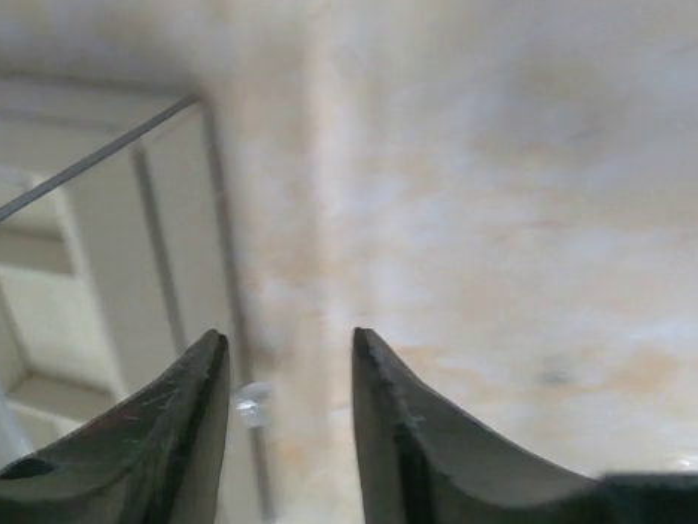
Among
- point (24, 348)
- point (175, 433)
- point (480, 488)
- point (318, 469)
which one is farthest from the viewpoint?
point (318, 469)

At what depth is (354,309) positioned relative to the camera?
230 millimetres

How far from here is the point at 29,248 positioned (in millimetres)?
212

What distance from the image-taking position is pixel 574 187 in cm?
17.5

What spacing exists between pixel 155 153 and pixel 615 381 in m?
0.156

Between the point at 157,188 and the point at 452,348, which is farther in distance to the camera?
the point at 452,348

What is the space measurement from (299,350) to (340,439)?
0.047 m

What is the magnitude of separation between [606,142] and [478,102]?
0.110 ft

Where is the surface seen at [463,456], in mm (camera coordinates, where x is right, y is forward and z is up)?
(14, 81, -24)

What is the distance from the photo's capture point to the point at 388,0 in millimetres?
168

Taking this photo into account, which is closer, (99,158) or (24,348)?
(99,158)

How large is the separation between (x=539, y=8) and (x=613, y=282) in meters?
0.078

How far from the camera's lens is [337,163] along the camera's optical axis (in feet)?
0.656

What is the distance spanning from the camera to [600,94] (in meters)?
0.160

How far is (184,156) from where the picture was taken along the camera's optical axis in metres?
0.203

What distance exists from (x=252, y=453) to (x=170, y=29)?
0.612 feet

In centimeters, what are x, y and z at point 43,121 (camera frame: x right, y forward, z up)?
(-9.4, 19.2, 4.3)

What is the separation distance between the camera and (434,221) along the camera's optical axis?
0.649 ft

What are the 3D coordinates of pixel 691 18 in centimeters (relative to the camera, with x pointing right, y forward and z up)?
(7.5, 14.4, 5.3)

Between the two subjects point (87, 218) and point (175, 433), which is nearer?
point (175, 433)

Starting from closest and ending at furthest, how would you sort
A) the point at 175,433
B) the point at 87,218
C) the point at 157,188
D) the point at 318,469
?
the point at 175,433 < the point at 87,218 < the point at 157,188 < the point at 318,469

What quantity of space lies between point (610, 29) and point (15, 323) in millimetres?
231

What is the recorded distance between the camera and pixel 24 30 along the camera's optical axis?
0.222m
